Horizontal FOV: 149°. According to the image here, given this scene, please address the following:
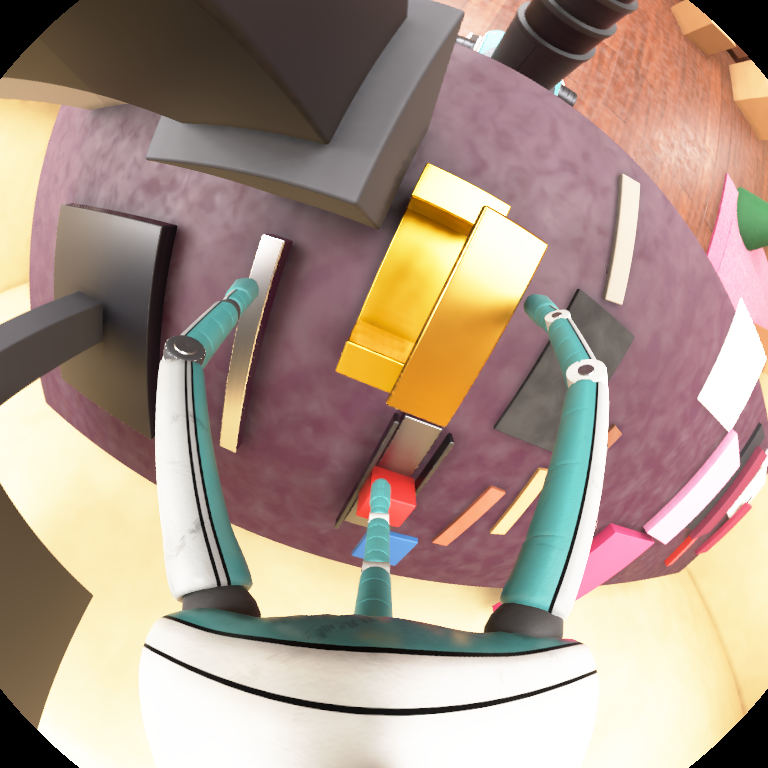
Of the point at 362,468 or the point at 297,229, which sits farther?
the point at 362,468

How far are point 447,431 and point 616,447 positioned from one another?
305 millimetres

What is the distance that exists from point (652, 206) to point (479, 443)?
0.40m

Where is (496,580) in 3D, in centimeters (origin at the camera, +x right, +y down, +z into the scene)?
(26.7, 46.6, 55.8)

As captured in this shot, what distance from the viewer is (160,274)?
0.26 m

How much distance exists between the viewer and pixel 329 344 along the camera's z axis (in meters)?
0.32

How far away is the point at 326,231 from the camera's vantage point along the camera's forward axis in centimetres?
26.1

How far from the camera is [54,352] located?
19.3 cm

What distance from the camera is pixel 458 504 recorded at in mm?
424

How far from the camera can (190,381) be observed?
2.71 inches

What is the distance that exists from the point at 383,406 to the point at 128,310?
353 millimetres

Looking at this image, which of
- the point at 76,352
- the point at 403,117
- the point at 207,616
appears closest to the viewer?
the point at 207,616

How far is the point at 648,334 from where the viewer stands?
0.29 meters

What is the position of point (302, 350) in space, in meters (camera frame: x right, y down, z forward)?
(-0.091, -0.037, 0.319)

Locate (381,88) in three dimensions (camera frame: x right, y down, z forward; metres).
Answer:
(-0.001, -0.116, 0.075)

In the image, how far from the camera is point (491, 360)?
1.038 ft

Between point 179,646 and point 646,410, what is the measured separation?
0.55 metres

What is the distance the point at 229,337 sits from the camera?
31.4cm

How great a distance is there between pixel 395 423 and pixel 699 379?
21.67 inches

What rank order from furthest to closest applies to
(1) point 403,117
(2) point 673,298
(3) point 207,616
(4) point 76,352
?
(2) point 673,298 > (4) point 76,352 > (1) point 403,117 > (3) point 207,616

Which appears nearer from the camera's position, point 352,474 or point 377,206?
point 377,206

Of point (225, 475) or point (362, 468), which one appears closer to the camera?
point (362, 468)

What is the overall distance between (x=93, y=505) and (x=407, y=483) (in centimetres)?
83.8
